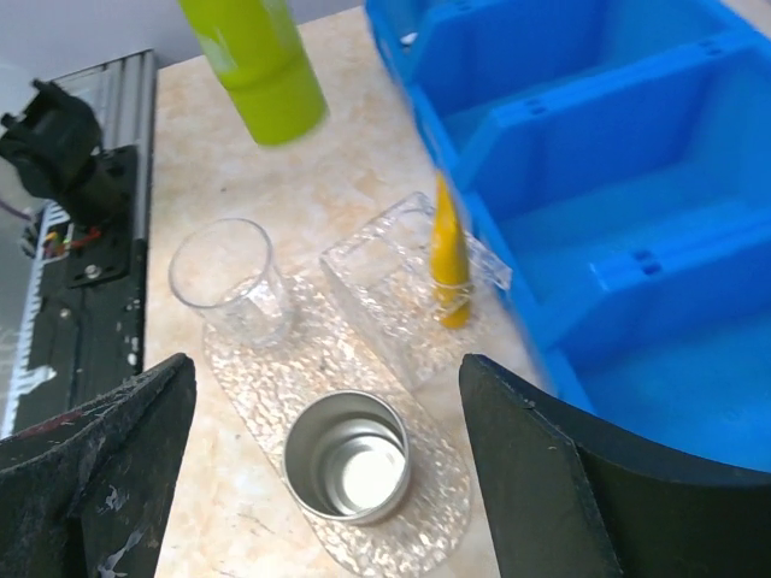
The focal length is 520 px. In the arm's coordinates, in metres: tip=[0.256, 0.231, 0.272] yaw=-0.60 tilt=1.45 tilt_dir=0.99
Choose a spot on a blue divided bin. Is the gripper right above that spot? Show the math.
Blue divided bin: at (640, 143)
Where the gripper would land: (395, 503)
Error right in the picture ≈ 0.220 m
Error up in the picture ≈ 0.272 m
Picture right, in the arm's axes = (cos(yaw), sin(yaw)) = (cos(-0.60), sin(-0.60)) = (0.825, -0.565)
Picture up, in the arm's axes = (-sin(yaw), cos(yaw)) = (0.565, 0.825)
Move = error right × picture right + error up × picture up = 0.220 × (0.825, -0.565) + 0.272 × (0.565, 0.825) = (0.335, 0.100) m
New position = tip + move = (0.256, 0.231) + (0.335, 0.100) = (0.591, 0.331) m
Distance to move = √(0.335² + 0.100²) = 0.350 m
Lined up (within 0.02 m)? 0.350 ≥ 0.02, so no
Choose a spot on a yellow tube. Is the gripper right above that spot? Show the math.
Yellow tube: at (448, 252)
Where the gripper would land: (395, 503)
Error right in the picture ≈ 0.048 m
Error up in the picture ≈ 0.143 m
Picture right, in the arm's axes = (cos(yaw), sin(yaw)) = (cos(-0.60), sin(-0.60)) = (0.825, -0.565)
Picture up, in the arm's axes = (-sin(yaw), cos(yaw)) = (0.565, 0.825)
Move = error right × picture right + error up × picture up = 0.048 × (0.825, -0.565) + 0.143 × (0.565, 0.825) = (0.120, 0.091) m
New position = tip + move = (0.256, 0.231) + (0.120, 0.091) = (0.376, 0.322) m
Distance to move = √(0.120² + 0.091²) = 0.151 m
Lined up (within 0.02 m)? 0.151 ≥ 0.02, so no
